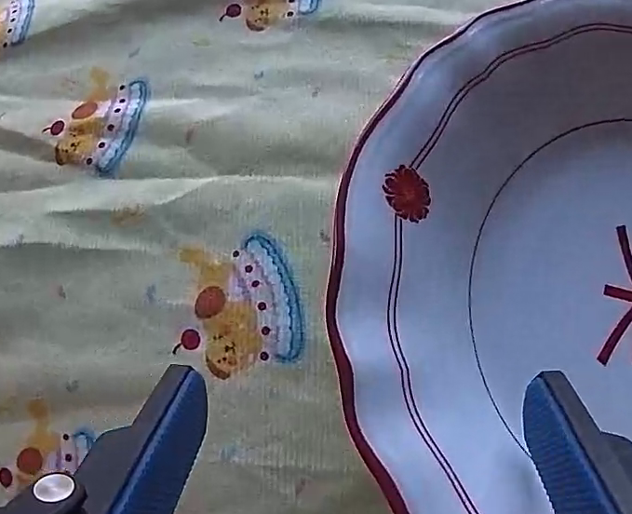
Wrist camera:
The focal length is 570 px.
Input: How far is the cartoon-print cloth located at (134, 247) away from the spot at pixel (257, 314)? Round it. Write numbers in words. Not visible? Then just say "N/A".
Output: four centimetres
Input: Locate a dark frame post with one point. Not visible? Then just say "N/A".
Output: N/A
